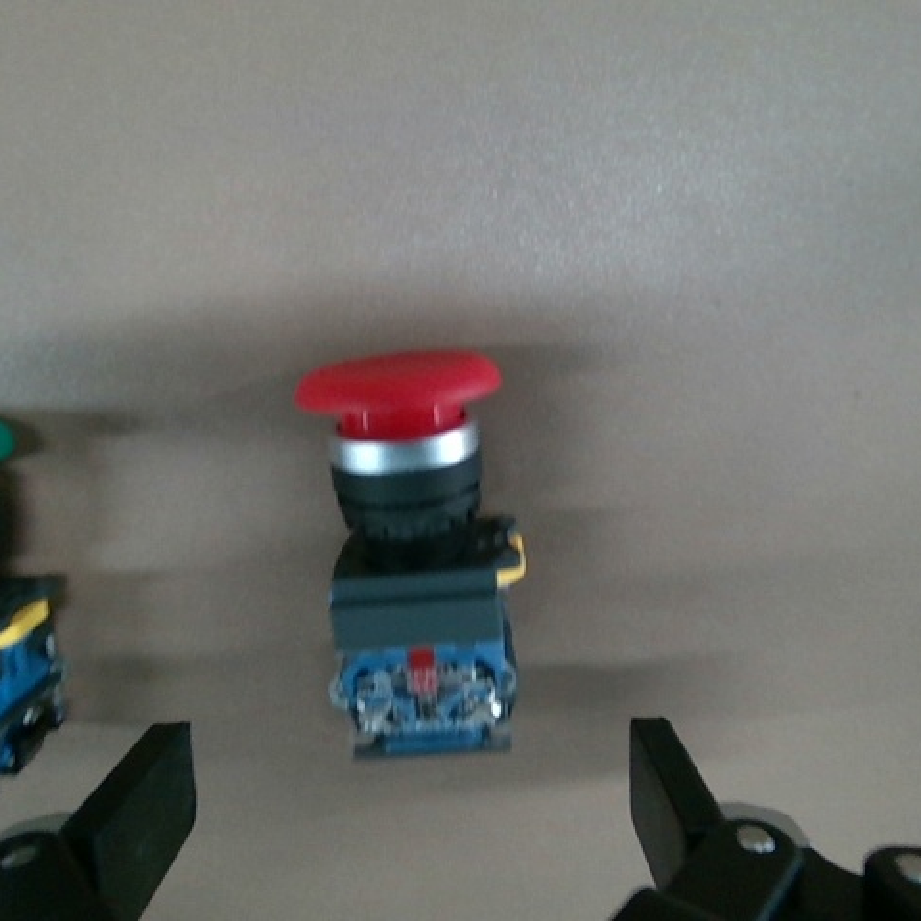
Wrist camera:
wondering how long the red cap at (407, 394) is
[A] 5.4 cm [B] 7.9 cm [C] 3.7 cm [D] 2.6 cm
=> C
i need the depth for the red cap at (407, 394)
[A] 7.9 cm [B] 13.7 cm [C] 23.9 cm
=> B
